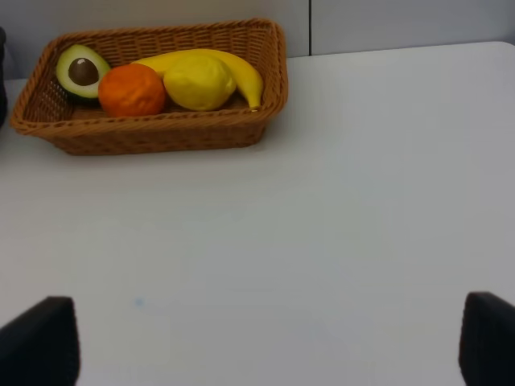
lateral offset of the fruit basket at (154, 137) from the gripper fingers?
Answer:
left by 113 mm
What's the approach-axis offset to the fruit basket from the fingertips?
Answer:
about 409 mm
